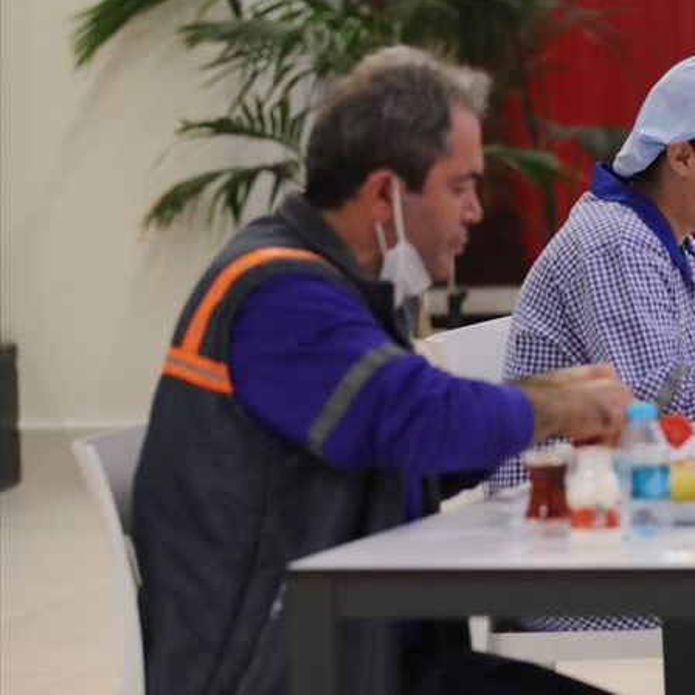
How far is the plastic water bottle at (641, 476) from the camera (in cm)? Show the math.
Endpoints: (643, 401), (644, 535)
Real size ≈ 14.5 cm
Apparent size = √((644 - 643)² + (535 - 401)²) = 134 px
Focal length ≈ 4780 px
Distance = focal length · real size / apparent size = 4780 · 14.5 / 134 = 517.2 cm
